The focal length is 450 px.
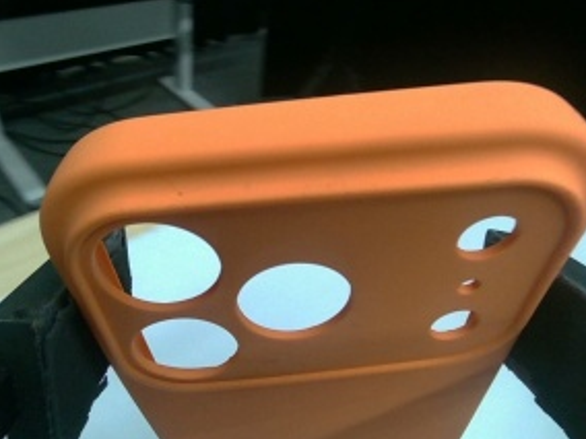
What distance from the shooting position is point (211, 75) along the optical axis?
209.2 cm

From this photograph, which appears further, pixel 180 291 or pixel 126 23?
pixel 126 23

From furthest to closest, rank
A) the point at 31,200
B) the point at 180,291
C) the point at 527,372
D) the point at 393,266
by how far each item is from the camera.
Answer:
1. the point at 31,200
2. the point at 180,291
3. the point at 527,372
4. the point at 393,266

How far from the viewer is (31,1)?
1.424 m

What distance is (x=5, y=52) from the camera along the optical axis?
4.602ft

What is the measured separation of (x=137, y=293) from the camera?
1.079 feet

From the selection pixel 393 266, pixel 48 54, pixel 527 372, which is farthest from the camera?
pixel 48 54

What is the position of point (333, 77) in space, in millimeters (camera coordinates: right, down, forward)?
(133, -480, 1529)

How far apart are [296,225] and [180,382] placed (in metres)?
0.041

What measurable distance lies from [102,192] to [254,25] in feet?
8.913

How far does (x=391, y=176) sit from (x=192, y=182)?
0.87 inches

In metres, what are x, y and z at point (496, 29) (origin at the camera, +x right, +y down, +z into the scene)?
(0.443, -0.416, 1.011)

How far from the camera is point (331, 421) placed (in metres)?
0.088

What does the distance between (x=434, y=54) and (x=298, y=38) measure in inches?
20.28

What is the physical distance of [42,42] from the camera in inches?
57.64

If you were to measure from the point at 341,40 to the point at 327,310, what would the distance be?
126.9cm

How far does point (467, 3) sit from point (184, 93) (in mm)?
1170

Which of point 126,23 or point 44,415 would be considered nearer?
point 44,415

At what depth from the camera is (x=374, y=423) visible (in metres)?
0.091

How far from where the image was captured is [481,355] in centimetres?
7.9

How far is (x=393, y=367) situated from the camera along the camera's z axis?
78 millimetres

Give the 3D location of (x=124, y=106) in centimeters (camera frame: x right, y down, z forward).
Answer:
(-67.7, -45.6, 176.4)

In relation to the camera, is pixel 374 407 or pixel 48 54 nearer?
pixel 374 407
